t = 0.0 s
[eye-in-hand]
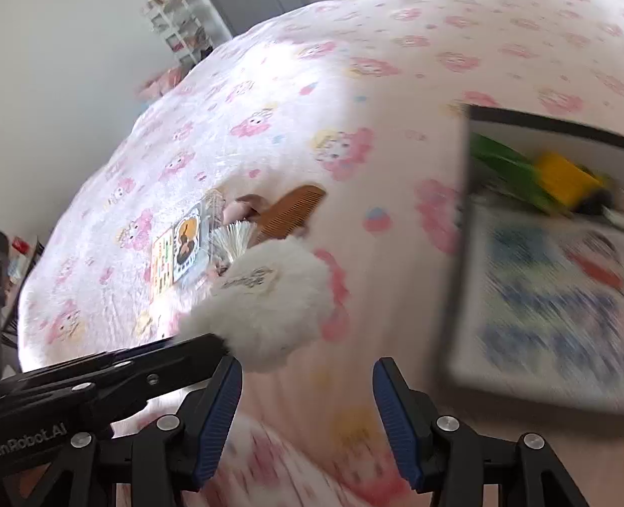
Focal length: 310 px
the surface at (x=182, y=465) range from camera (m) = 0.058
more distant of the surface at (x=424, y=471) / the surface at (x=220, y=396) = surface at (x=220, y=396)
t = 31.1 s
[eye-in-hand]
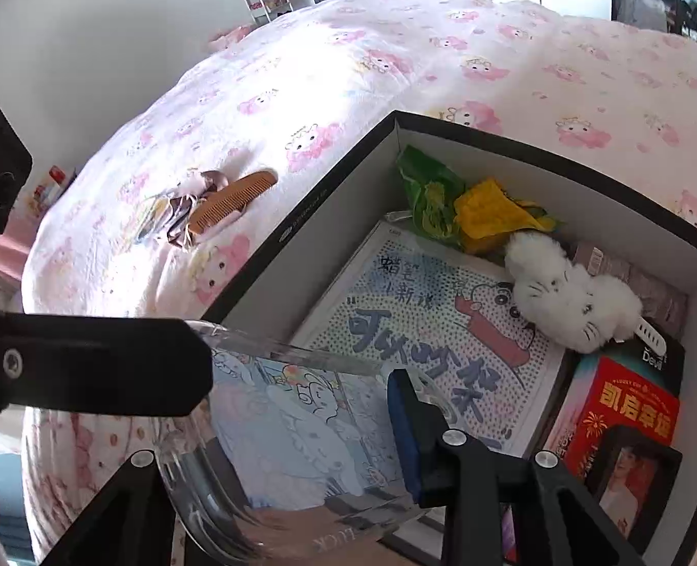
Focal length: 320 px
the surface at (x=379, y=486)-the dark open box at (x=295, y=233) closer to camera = surface at (x=379, y=486)
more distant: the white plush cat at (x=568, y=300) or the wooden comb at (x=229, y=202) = wooden comb
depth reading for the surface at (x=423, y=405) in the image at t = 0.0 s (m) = 0.080
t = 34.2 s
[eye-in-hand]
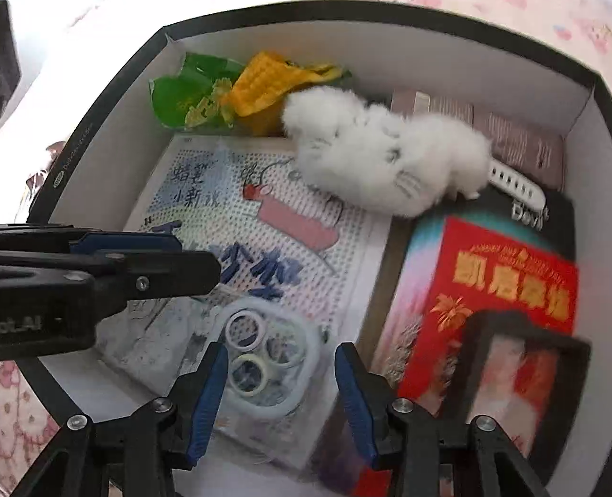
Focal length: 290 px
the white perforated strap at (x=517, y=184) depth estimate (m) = 0.145
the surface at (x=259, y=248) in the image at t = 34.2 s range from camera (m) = 0.171
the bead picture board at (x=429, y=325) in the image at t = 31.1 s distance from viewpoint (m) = 0.197
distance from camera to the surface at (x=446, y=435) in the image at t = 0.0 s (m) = 0.066
